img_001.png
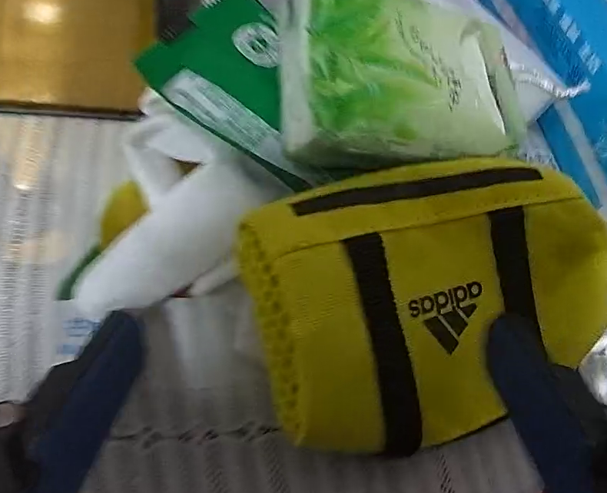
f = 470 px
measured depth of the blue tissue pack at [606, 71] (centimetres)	16
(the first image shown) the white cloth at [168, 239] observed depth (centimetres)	12
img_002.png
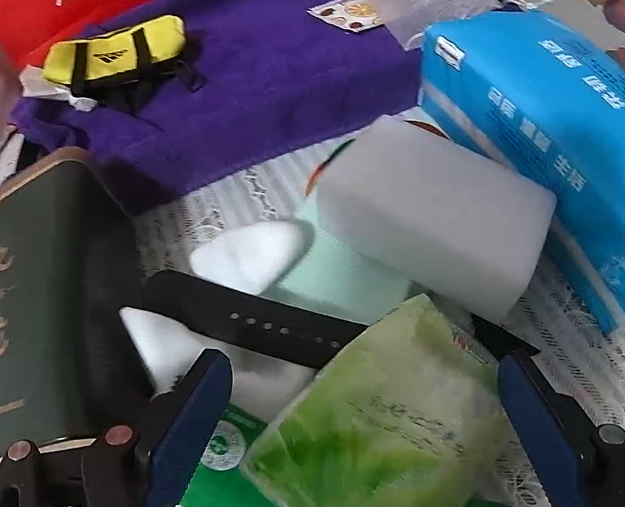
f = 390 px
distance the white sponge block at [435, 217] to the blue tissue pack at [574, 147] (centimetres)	6
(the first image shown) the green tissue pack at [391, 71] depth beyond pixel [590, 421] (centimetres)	5
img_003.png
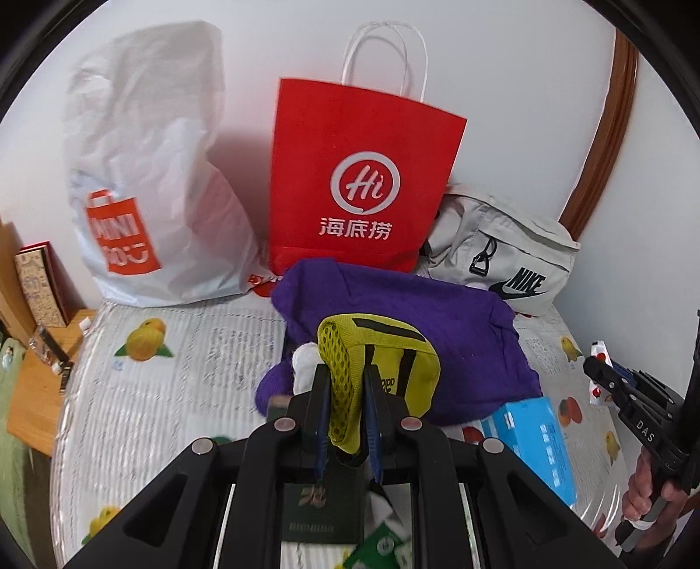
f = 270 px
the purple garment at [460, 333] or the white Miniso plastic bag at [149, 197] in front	white Miniso plastic bag
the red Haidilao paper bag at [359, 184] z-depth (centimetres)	30
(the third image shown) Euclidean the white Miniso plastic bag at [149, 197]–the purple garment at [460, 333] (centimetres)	42
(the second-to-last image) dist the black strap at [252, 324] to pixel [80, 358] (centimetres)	6
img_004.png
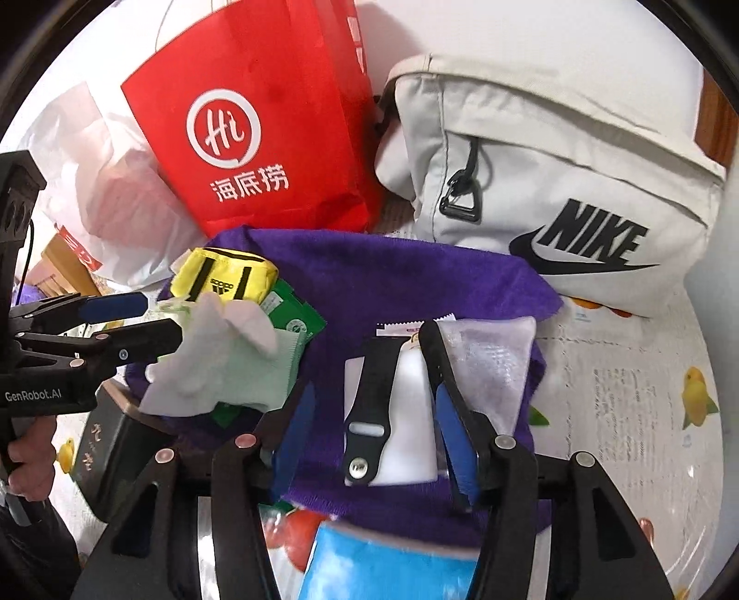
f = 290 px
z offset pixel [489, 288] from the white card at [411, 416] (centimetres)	6
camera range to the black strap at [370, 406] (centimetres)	16
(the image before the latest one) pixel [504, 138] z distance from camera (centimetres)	37
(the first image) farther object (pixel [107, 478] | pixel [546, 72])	pixel [546, 72]
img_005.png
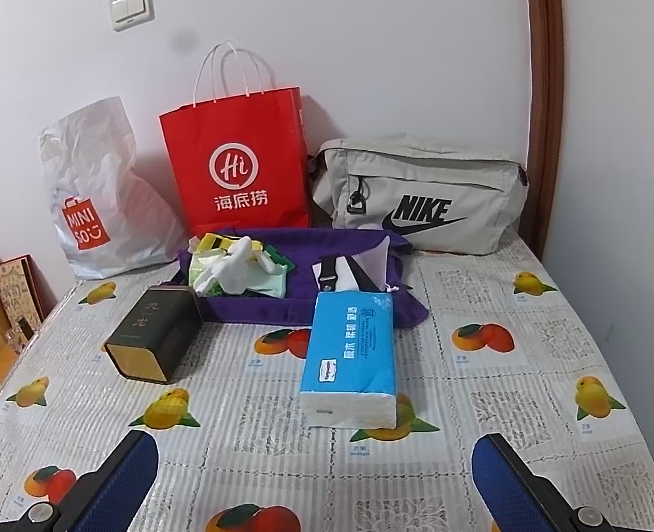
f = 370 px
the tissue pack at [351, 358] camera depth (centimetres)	34
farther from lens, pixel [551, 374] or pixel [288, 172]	pixel [288, 172]
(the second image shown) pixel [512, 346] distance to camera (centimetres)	14
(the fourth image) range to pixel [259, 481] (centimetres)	6
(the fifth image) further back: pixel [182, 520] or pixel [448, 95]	pixel [448, 95]
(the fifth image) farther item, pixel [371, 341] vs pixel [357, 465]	pixel [371, 341]
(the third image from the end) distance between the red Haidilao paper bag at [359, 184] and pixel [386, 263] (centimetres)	14
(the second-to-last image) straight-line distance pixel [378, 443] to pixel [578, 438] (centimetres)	14
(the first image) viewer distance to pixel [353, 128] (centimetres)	11
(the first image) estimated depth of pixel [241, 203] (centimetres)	13
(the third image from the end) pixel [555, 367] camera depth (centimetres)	37
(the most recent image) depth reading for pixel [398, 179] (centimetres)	59
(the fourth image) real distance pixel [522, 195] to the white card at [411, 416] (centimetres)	16
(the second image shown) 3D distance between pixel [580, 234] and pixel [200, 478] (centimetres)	16
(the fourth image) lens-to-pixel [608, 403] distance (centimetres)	16
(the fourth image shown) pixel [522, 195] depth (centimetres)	16
